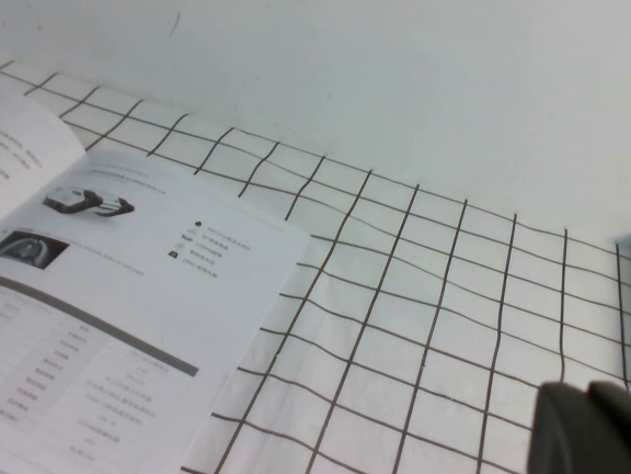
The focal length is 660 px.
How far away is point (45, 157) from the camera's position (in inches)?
22.02

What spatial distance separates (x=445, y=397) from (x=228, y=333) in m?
0.154

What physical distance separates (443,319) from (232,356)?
0.166 meters

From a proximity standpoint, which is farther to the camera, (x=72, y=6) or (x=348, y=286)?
(x=72, y=6)

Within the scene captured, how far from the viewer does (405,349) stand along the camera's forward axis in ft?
1.563

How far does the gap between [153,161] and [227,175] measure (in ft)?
0.215

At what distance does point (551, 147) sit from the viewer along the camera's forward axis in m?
0.583

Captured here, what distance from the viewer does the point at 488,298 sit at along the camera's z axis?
1.757 ft

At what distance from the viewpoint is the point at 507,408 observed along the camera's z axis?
451mm

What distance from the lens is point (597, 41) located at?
514 mm

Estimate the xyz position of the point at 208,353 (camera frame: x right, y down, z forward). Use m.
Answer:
(-0.071, 0.078, 0.440)

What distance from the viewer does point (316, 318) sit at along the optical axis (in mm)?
483

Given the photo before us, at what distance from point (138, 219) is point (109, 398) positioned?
16.6cm

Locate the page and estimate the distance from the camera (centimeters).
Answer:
[135,293], 46.1 centimeters

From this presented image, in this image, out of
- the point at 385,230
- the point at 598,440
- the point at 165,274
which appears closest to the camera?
the point at 598,440

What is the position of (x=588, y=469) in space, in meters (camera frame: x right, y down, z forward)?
(0.036, 0.030, 0.087)

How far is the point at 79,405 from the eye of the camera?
386 mm

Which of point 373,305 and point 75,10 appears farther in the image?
point 75,10
